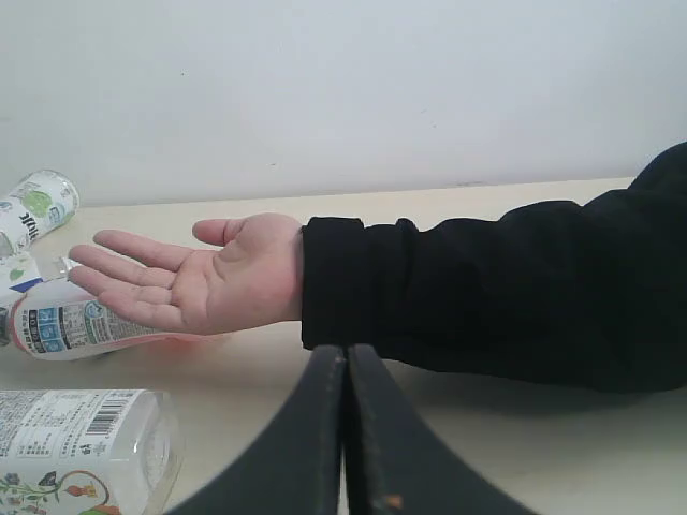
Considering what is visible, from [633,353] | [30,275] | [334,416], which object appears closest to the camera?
[334,416]

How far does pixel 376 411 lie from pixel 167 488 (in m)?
0.296

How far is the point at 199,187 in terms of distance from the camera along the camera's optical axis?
28.91 inches

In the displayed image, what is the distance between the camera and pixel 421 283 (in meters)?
0.297

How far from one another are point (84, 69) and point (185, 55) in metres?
0.139

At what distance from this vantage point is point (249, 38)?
2.095ft

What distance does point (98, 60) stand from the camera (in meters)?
0.673

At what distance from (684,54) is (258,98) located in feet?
1.684

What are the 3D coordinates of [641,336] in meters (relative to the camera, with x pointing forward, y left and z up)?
(0.279, -0.156, -0.052)

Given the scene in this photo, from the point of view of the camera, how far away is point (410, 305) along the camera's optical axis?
11.70 inches

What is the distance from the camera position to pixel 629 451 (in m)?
0.319

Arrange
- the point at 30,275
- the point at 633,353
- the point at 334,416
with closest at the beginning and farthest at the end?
the point at 334,416, the point at 633,353, the point at 30,275

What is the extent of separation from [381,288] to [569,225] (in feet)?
0.358

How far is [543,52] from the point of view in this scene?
63.1cm

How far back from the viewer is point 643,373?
28.7 cm

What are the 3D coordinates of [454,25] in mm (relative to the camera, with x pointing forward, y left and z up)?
(617, -130, 245)

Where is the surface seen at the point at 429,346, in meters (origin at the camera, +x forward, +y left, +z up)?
(0.305, -0.050, -0.063)

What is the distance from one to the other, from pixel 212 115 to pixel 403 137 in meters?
0.249

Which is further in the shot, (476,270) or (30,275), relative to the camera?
(30,275)

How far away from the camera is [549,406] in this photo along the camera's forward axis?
35.6 cm

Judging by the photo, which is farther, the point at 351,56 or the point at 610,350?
the point at 351,56

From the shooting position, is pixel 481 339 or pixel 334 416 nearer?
pixel 334 416

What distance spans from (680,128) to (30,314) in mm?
744
